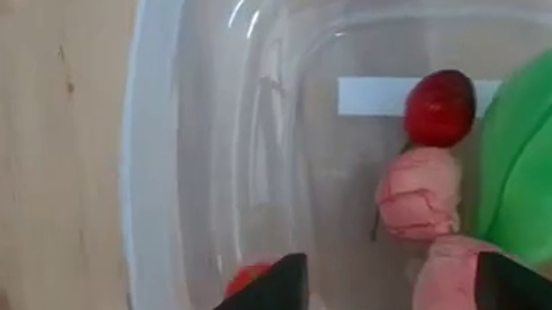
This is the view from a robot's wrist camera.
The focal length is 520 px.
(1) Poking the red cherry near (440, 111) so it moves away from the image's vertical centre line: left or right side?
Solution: Left
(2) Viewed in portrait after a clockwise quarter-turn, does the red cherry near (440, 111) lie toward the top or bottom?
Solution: Bottom
